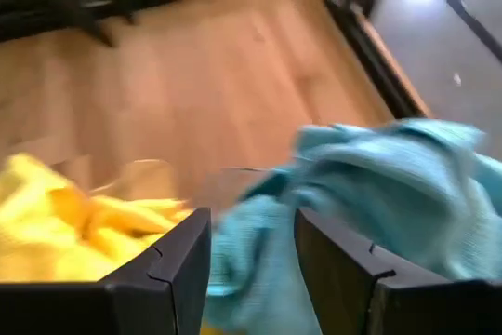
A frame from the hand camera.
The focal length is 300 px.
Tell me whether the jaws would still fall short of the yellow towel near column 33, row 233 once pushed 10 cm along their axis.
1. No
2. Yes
1. No

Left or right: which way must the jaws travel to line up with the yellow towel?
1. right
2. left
2. left

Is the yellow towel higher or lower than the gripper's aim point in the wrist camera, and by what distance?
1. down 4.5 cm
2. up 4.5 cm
1. down 4.5 cm

